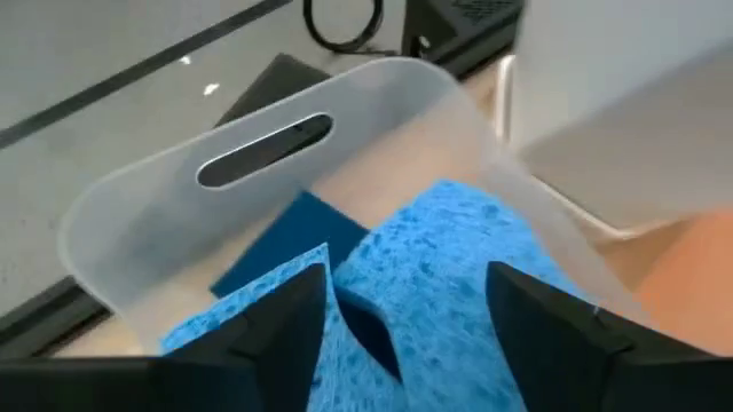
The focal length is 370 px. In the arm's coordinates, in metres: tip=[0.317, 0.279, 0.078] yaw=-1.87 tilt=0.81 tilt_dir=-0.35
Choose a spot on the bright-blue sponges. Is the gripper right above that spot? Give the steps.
Bright-blue sponges: at (447, 263)
Where the gripper would land: (398, 287)
Gap right in the picture ≈ 0.017 m
Gap up in the picture ≈ 0.007 m
Picture right, in the arm's axes = (cos(yaw), sin(yaw)) = (cos(-1.87), sin(-1.87)) = (-0.295, -0.956)
Picture up, in the arm's axes = (-sin(yaw), cos(yaw)) = (0.956, -0.295)
Move = gap right × picture right + gap up × picture up = 0.017 × (-0.295, -0.956) + 0.007 × (0.956, -0.295) = (0.002, -0.018) m
New position = tip + move = (0.317, 0.279) + (0.002, -0.018) = (0.319, 0.261) m
Length of the move = √(0.002² + (-0.018)²) = 0.018 m
Lined up (within 0.02 m)? 0.018 < 0.02, so yes
